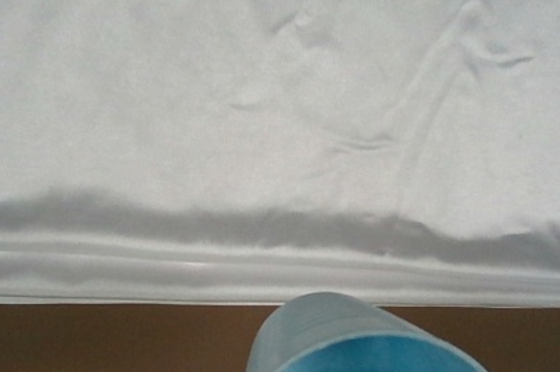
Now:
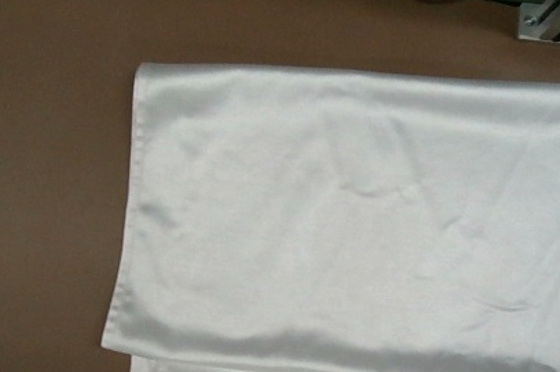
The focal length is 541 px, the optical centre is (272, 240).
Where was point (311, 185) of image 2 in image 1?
out of view
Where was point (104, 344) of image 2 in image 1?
out of view
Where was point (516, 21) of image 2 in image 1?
out of view
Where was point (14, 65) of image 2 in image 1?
out of view
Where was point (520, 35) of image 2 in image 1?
out of view
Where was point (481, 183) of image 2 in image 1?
out of view
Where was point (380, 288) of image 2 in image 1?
[182, 124]
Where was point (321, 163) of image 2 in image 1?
out of view
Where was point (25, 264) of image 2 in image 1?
out of view
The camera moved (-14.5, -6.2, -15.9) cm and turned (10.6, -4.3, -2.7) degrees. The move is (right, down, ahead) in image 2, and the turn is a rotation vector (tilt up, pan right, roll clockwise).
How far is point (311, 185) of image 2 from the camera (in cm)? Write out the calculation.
Same point in image 1: out of view, so can't triangulate
Estimated depth: about 57.4 cm
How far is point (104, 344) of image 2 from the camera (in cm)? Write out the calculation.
Same point in image 1: out of view, so can't triangulate
Estimated depth: about 54.8 cm
